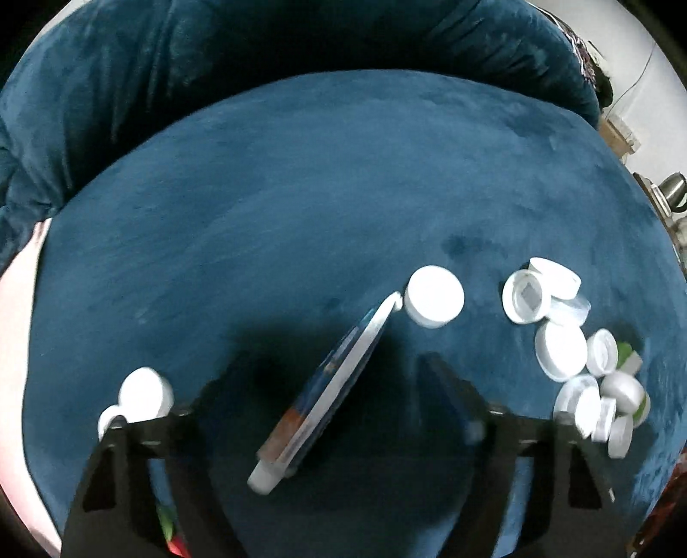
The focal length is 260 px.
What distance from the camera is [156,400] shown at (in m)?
0.10

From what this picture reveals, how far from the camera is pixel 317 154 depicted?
0.622ft

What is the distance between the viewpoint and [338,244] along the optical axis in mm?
155

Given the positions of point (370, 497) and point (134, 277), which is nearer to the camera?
point (370, 497)

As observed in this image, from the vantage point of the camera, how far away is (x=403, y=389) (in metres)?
0.12

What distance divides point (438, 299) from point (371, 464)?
89 millimetres

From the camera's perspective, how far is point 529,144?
0.740 ft

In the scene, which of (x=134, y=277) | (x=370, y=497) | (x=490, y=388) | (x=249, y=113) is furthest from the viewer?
(x=249, y=113)

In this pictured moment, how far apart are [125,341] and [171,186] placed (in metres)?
0.13

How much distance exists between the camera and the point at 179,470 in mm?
45

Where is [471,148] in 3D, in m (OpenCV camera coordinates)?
(0.124, -0.131, 0.206)

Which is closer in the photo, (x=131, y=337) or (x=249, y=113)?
(x=131, y=337)

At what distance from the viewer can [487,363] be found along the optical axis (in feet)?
0.41

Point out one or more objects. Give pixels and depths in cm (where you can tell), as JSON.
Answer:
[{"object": "blue plush cloth", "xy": [300, 193], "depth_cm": 17.2}, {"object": "white cap", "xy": [436, 300], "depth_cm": 12.8}, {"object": "pink cloth", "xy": [16, 343]}, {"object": "blue-and-white tube", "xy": [330, 378], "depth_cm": 10.2}]

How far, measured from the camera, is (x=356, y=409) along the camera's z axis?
0.12m

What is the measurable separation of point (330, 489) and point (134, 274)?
0.593 feet

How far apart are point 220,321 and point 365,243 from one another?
0.10 metres

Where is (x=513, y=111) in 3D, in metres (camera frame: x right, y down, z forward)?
(0.253, -0.258, 0.264)
